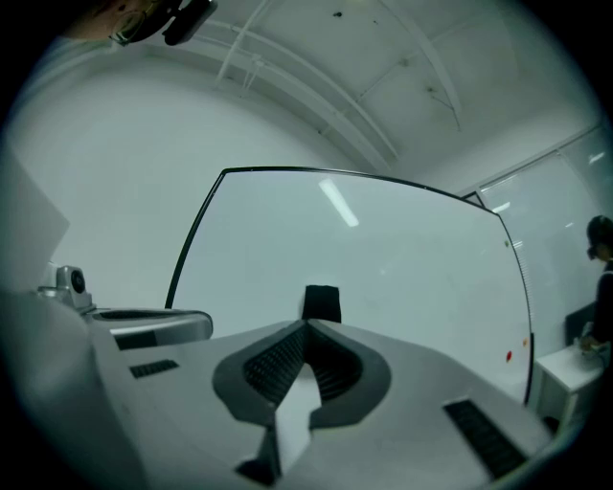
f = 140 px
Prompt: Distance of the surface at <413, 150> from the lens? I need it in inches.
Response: about 63.9 in

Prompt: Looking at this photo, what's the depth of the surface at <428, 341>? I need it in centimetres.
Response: about 19.0 cm

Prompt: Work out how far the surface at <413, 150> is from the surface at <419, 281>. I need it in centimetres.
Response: about 244.2 cm

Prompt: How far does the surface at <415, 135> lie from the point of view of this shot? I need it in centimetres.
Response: about 154.9 cm

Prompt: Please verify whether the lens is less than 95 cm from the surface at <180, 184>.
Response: yes

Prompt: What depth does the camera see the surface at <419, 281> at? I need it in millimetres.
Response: about 241 mm

